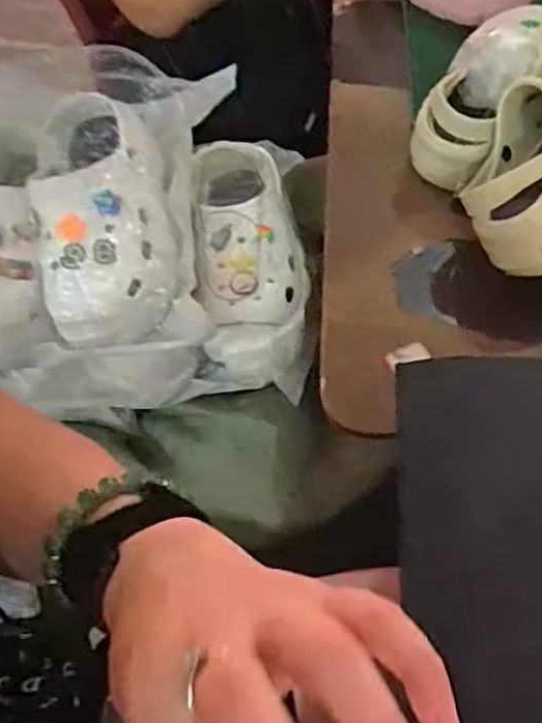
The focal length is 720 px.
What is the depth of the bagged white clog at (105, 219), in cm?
67.1
